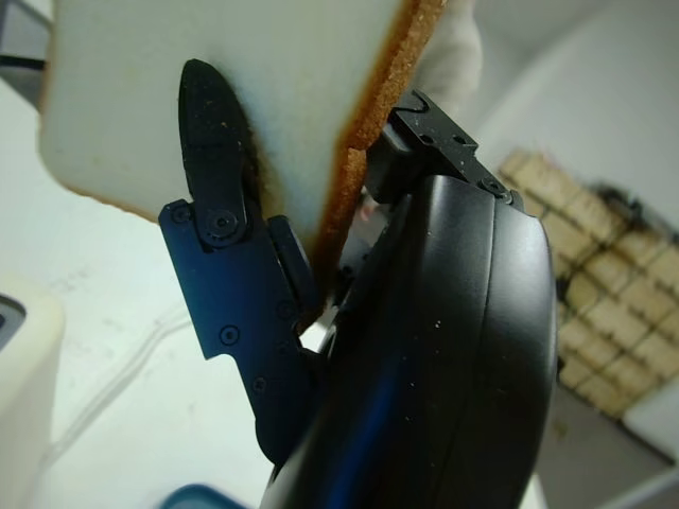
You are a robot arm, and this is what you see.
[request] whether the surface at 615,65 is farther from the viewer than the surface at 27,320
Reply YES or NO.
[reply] YES.
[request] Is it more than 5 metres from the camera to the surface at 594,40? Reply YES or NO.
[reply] NO.
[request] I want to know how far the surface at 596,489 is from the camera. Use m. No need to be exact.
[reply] Approx. 1.8 metres.
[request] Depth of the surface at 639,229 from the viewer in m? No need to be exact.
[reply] Approx. 2.3 metres.
